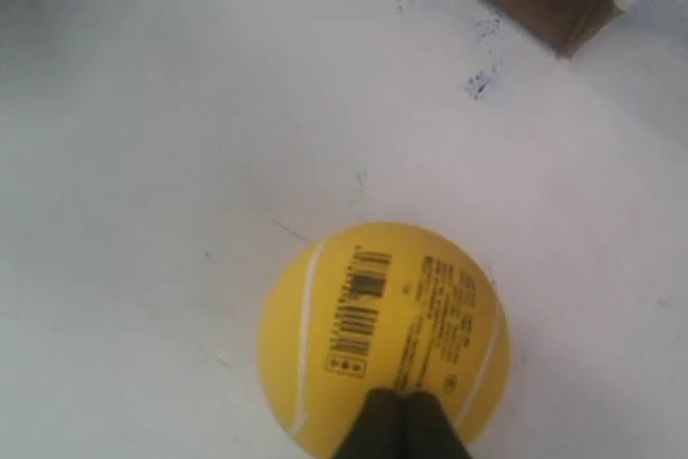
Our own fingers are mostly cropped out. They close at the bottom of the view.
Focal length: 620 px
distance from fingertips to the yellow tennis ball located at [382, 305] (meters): 0.03
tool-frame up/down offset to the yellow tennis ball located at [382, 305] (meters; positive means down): -0.02
